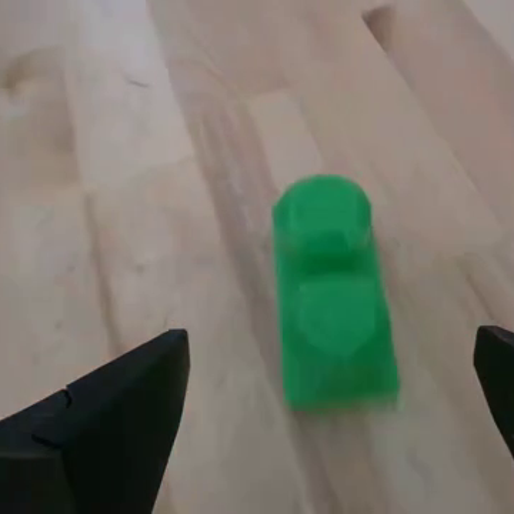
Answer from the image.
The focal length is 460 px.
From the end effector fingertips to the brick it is 0.017 metres.
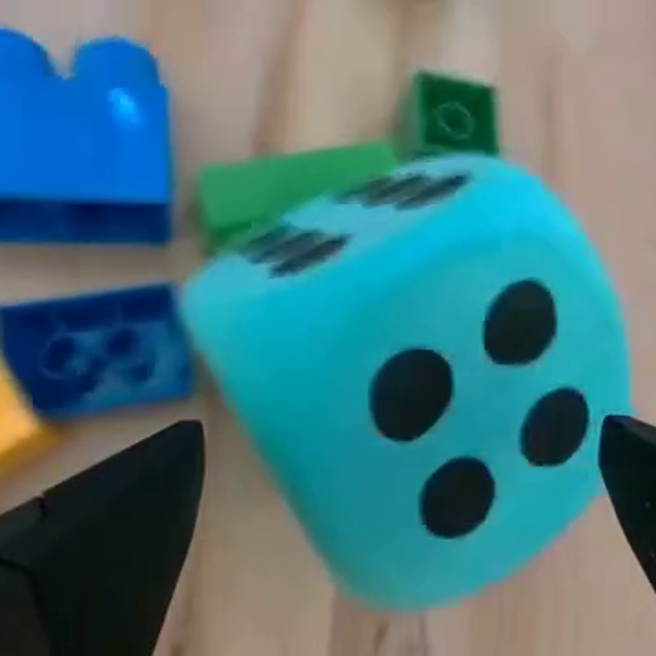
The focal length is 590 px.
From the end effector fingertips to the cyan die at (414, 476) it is 0.015 metres.
